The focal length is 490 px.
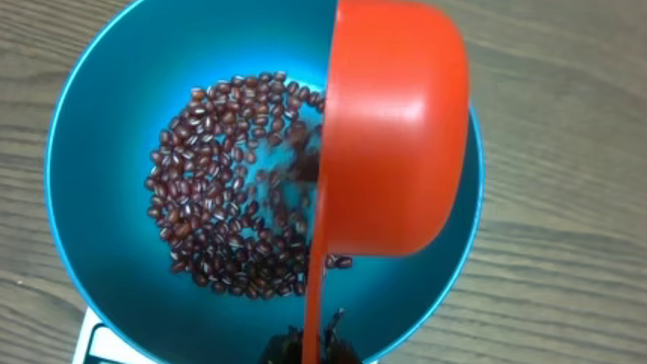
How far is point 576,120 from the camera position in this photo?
12.21 inches

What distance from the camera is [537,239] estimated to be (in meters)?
0.296

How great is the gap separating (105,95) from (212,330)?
0.352ft

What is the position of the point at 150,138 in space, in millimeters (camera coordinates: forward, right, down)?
(233, -82, -21)

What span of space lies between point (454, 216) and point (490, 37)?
16.6 centimetres

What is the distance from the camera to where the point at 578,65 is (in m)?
0.316

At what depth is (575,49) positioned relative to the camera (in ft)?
1.043

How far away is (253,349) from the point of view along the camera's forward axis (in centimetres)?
20.1

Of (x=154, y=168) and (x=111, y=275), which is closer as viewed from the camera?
(x=111, y=275)

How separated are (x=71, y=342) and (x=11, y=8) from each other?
201 millimetres

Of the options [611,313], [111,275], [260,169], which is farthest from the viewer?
[611,313]

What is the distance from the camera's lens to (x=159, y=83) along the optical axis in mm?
227

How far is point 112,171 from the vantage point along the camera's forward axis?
21.3 centimetres

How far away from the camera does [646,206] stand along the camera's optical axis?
30.5cm

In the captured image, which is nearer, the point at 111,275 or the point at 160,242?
the point at 111,275

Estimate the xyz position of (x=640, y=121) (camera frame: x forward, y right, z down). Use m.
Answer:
(0.314, 0.204, -0.039)

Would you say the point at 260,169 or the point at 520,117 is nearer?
the point at 260,169

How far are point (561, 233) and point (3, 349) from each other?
0.326 metres

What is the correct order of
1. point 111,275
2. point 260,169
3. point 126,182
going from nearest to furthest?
1. point 111,275
2. point 126,182
3. point 260,169

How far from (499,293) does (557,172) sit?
84 millimetres

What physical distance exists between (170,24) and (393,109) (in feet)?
0.481

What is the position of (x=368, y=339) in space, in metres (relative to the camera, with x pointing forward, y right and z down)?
(0.190, 0.017, 0.061)

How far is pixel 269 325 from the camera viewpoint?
0.221 m
